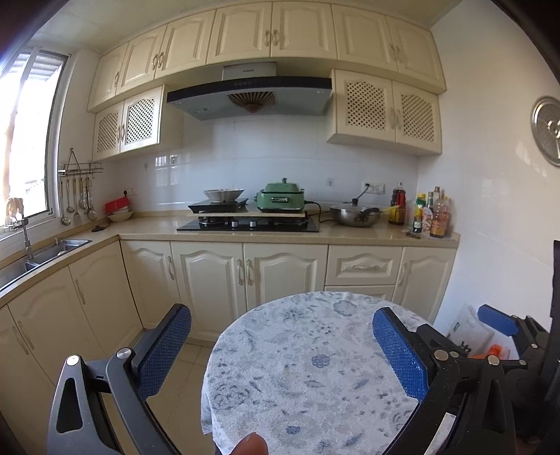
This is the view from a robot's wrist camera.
Operator: what length is the green appliance
In mm, please. Digits only.
Robot: 230
Operator: which is nearer, the green appliance or the round blue-grey table cover
Robot: round blue-grey table cover
